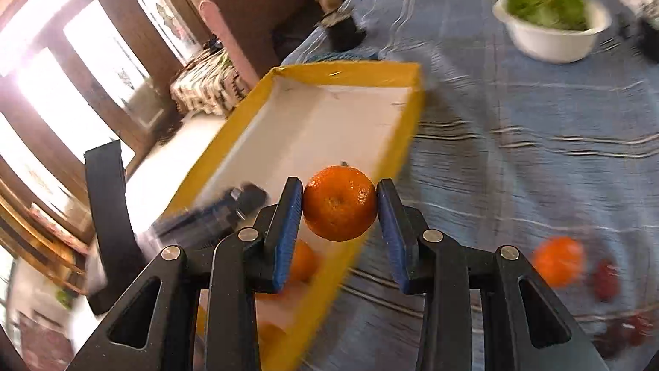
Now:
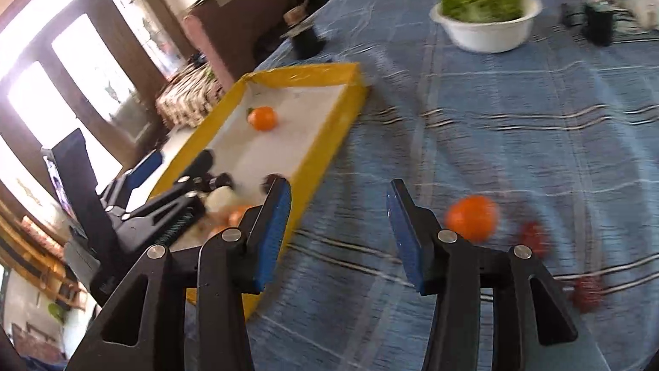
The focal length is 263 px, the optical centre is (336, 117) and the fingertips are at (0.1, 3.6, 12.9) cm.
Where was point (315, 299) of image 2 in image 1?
[374, 349]
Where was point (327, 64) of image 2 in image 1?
[376, 61]
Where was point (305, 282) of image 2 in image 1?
[363, 331]
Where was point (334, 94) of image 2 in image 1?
[391, 99]
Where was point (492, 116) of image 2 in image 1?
[567, 139]
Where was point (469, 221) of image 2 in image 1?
[557, 265]
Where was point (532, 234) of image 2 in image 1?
[604, 273]
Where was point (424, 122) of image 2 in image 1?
[496, 141]
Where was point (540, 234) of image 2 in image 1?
[611, 272]
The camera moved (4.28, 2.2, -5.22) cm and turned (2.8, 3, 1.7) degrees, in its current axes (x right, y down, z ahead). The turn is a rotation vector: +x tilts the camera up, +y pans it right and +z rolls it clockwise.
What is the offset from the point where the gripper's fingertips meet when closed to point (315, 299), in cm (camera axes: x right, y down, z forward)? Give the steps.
Match in image 1: (374, 349)
Lens distortion: too large to triangulate
Depth by eye: about 17.2 cm
Right of the camera: about -1.7 cm
Down from the camera: about 14.5 cm
From the fingertips = (right, down, depth) - fingertips = (-1.7, 14.5, 17.2) - (0.1, 3.6, 12.9) = (-1.8, 10.9, 4.3) cm
Would the fingertips close on that exact spot? no
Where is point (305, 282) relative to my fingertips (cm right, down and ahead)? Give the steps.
Match in image 1: (363, 331)
Lens distortion: too large to triangulate
Depth by eye: about 18.6 cm
Right of the camera: about -2.6 cm
Down from the camera: about 13.7 cm
From the fingertips = (right, down, depth) - fingertips = (-2.6, 13.7, 18.6) - (0.1, 3.6, 12.9) = (-2.7, 10.1, 5.7) cm
Would the fingertips close on that exact spot? no
